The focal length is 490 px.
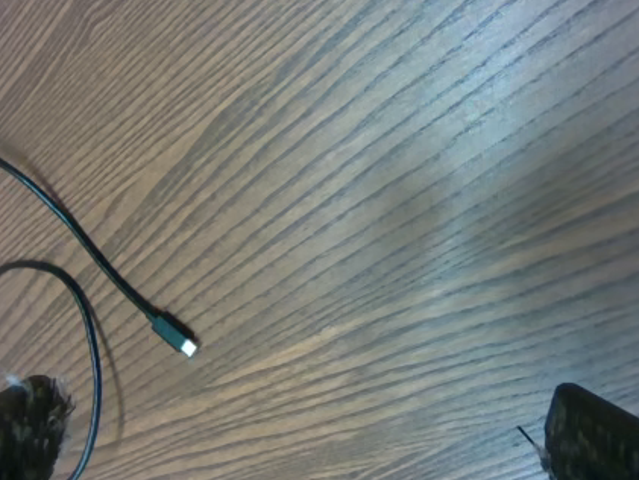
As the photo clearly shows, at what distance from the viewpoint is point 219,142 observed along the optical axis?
0.810 ft

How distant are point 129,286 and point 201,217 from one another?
0.070 meters

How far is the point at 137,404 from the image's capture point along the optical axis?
30.9 centimetres

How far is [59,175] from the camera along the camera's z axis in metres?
0.293

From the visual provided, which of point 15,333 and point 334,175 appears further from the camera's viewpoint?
point 15,333

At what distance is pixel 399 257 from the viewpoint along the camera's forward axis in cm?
22.4

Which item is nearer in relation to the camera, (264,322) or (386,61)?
(386,61)

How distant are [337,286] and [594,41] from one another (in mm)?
146

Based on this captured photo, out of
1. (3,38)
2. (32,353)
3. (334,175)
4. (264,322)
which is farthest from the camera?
(32,353)

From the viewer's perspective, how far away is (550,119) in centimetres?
19.0

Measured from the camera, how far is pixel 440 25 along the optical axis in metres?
0.197

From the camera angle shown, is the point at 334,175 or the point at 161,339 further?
the point at 161,339

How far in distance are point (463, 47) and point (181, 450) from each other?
0.272 metres

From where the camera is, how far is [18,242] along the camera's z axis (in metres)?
0.319

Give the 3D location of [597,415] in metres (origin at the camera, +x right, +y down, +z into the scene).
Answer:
(0.046, 0.029, 0.082)

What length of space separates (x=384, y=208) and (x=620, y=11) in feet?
0.375

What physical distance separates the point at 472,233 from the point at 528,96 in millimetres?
59

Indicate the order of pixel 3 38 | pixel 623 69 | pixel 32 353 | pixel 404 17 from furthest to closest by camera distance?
pixel 32 353
pixel 3 38
pixel 404 17
pixel 623 69

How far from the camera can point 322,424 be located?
0.260 meters

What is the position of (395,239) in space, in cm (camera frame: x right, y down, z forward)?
(3.4, 0.0, 22.4)

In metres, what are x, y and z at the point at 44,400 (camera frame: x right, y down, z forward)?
(-0.050, 0.029, 0.088)

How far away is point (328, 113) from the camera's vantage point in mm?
223

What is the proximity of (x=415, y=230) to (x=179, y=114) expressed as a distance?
134 mm
